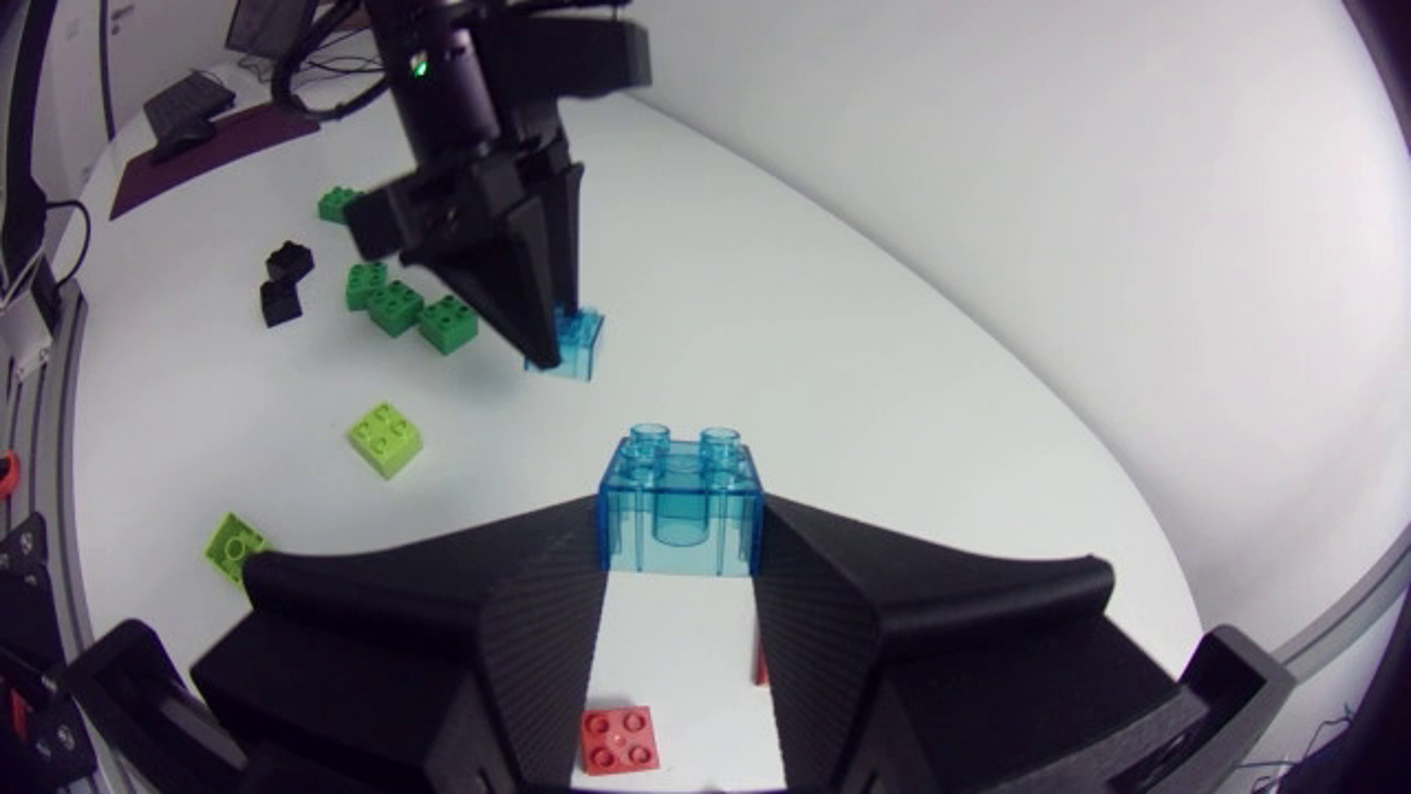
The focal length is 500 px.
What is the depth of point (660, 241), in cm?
48.0
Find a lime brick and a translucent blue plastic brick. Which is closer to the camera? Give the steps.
Lime brick: pixel (384, 437), depth ~ 23.5 cm
Translucent blue plastic brick: pixel (677, 492), depth ~ 9.7 cm
Compare the depths: 9.7 < 23.5
Answer: translucent blue plastic brick
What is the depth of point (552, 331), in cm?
20.1
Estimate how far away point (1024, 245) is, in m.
0.505
